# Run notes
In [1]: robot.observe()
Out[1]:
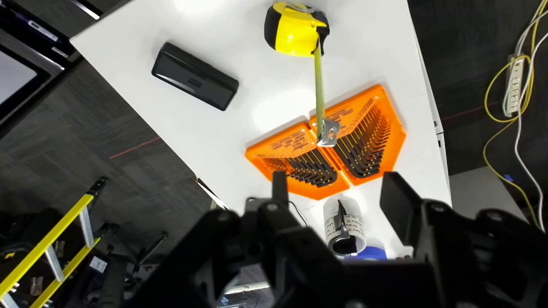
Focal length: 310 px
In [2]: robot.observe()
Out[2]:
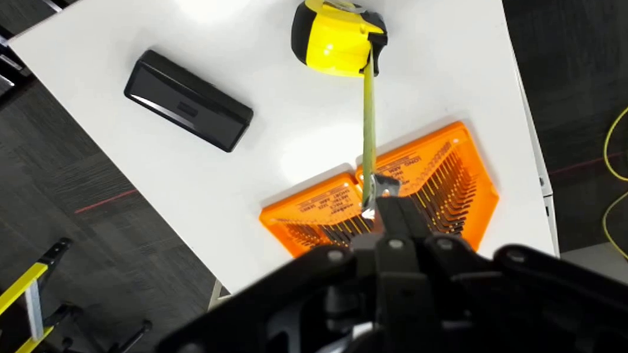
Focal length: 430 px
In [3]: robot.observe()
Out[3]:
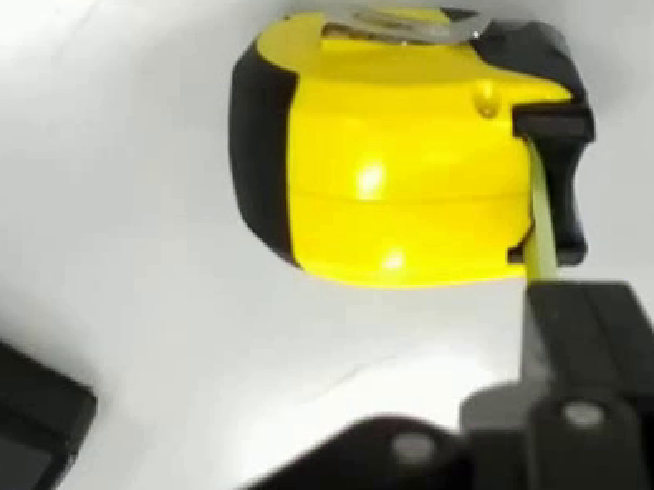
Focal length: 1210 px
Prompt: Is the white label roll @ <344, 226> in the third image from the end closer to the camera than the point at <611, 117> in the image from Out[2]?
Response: Yes

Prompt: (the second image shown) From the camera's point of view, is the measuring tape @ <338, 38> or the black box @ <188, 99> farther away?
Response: The black box

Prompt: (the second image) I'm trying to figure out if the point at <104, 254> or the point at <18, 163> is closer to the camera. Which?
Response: The point at <18, 163>

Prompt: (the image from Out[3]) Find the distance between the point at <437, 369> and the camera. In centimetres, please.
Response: 35 cm

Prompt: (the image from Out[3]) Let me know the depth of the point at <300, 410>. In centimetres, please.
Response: 36 cm

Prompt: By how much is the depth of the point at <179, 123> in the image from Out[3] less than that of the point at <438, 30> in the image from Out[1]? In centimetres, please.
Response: 111 cm

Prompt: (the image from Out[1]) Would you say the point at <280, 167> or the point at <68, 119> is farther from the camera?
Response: The point at <68, 119>

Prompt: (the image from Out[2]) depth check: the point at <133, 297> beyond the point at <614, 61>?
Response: Yes

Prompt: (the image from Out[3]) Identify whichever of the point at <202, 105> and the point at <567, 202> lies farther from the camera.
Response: The point at <202, 105>

